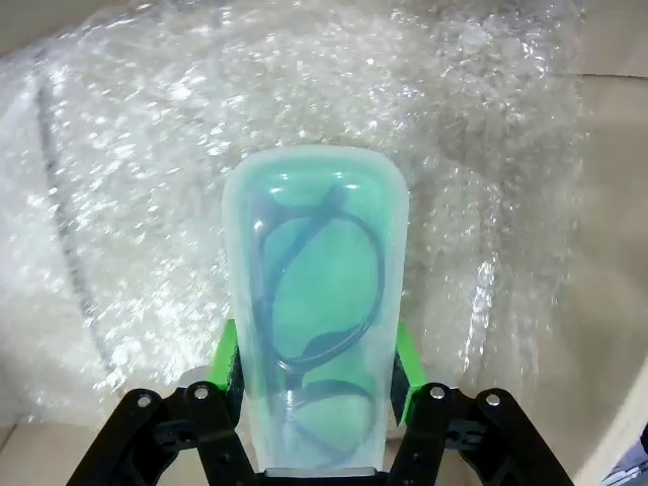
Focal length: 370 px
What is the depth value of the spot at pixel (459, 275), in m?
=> 0.15 m, roughly.
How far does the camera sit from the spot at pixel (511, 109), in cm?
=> It's 12 cm away.
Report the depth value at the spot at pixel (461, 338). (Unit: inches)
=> 6 in.
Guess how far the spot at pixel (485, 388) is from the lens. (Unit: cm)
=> The spot at pixel (485, 388) sits about 16 cm away.
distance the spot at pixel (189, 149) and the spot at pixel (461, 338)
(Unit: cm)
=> My estimate is 15 cm.
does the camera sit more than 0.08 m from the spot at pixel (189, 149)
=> Yes
